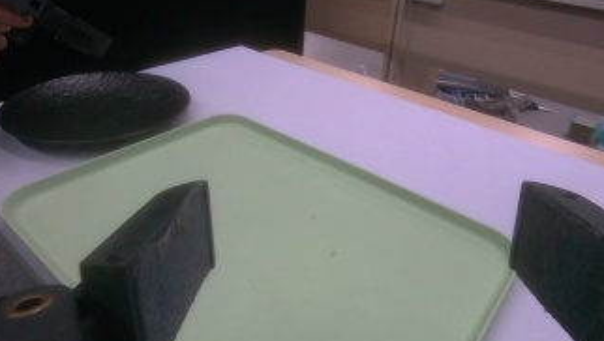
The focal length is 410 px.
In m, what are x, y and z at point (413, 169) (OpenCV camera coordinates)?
(0.124, -0.001, 0.444)

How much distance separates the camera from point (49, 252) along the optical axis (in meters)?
0.325

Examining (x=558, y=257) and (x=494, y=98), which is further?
(x=494, y=98)

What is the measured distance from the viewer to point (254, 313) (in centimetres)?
28.1

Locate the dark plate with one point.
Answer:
(94,107)

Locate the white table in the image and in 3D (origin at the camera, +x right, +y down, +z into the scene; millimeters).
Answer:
[415, 147], at (138, -28, 487)

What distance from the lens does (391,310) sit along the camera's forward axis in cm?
28.5

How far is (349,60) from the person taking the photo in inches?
65.26

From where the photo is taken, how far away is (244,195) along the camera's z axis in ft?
1.286

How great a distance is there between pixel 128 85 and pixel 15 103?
0.131 metres

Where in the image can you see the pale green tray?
[323, 259]

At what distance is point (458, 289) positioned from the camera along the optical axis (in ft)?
0.986

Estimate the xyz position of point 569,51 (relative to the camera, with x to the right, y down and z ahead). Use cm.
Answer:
(80.1, -35.8, 117.2)

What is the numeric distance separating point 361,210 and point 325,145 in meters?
0.128

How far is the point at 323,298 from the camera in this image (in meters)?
0.292

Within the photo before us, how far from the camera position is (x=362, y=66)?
163.0 cm

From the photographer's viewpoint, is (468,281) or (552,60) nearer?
(468,281)

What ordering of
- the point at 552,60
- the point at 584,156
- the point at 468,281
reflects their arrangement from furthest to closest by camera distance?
the point at 552,60 → the point at 584,156 → the point at 468,281

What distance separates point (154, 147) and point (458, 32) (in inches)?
47.39

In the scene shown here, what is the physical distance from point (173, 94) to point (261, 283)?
1.108ft
